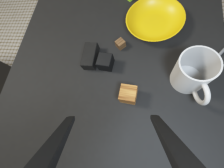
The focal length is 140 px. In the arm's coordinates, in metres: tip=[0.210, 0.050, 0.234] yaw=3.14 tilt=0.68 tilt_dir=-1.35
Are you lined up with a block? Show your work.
Block: at (127, 94)
Going straight down, the gripper lands at: (130, 126)
Error right in the image ≈ 0.002 m
Error up in the image ≈ 0.071 m
Image right, in the arm's axes = (cos(yaw), sin(yaw)) = (cos(3.14), sin(3.14)) = (-1.000, 0.002)
Image up, in the arm's axes = (-sin(yaw), cos(yaw)) = (-0.002, -1.000)
Move = error right × image right + error up × image up = 0.002 × (-1.000, 0.002) + 0.071 × (-0.002, -1.000) = (-0.002, -0.071) m
New position = tip + move = (0.210, 0.050) + (-0.002, -0.071) = (0.208, -0.021) m
Length of the move = √((-0.002)² + (-0.071)²) = 0.071 m
Lined up (within 0.02 m)? 0.071 ≥ 0.02, so no
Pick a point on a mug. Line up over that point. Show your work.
Mug: at (197, 68)
Going straight down, the gripper lands at: (130, 126)
Error right in the image ≈ 0.173 m
Error up in the image ≈ 0.133 m
Image right, in the arm's axes = (cos(yaw), sin(yaw)) = (cos(3.14), sin(3.14)) = (-1.000, 0.002)
Image up, in the arm's axes = (-sin(yaw), cos(yaw)) = (-0.002, -1.000)
Move = error right × image right + error up × image up = 0.173 × (-1.000, 0.002) + 0.133 × (-0.002, -1.000) = (-0.173, -0.133) m
New position = tip + move = (0.210, 0.050) + (-0.173, -0.133) = (0.037, -0.083) m
Length of the move = √((-0.173)² + (-0.133)²) = 0.218 m
Already lined up (within 0.02 m)? 0.218 ≥ 0.02, so no
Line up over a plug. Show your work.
Plug: at (221, 52)
Going straight down, the gripper lands at: (130, 126)
Error right in the image ≈ 0.237 m
Error up in the image ≈ 0.172 m
Image right, in the arm's axes = (cos(yaw), sin(yaw)) = (cos(3.14), sin(3.14)) = (-1.000, 0.002)
Image up, in the arm's axes = (-sin(yaw), cos(yaw)) = (-0.002, -1.000)
Move = error right × image right + error up × image up = 0.237 × (-1.000, 0.002) + 0.172 × (-0.002, -1.000) = (-0.237, -0.172) m
New position = tip + move = (0.210, 0.050) + (-0.237, -0.172) = (-0.027, -0.122) m
Length of the move = √((-0.237)² + (-0.172)²) = 0.293 m
Already lined up (within 0.02 m)? 0.293 ≥ 0.02, so no
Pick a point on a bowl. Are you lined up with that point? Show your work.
Bowl: at (155, 19)
Going straight down, the gripper lands at: (130, 126)
Error right in the image ≈ 0.094 m
Error up in the image ≈ 0.305 m
Image right, in the arm's axes = (cos(yaw), sin(yaw)) = (cos(3.14), sin(3.14)) = (-1.000, 0.002)
Image up, in the arm's axes = (-sin(yaw), cos(yaw)) = (-0.002, -1.000)
Move = error right × image right + error up × image up = 0.094 × (-1.000, 0.002) + 0.305 × (-0.002, -1.000) = (-0.095, -0.305) m
New position = tip + move = (0.210, 0.050) + (-0.095, -0.305) = (0.115, -0.255) m
Length of the move = √((-0.095)² + (-0.305)²) = 0.319 m
Lined up (within 0.02 m)? 0.319 ≥ 0.02, so no
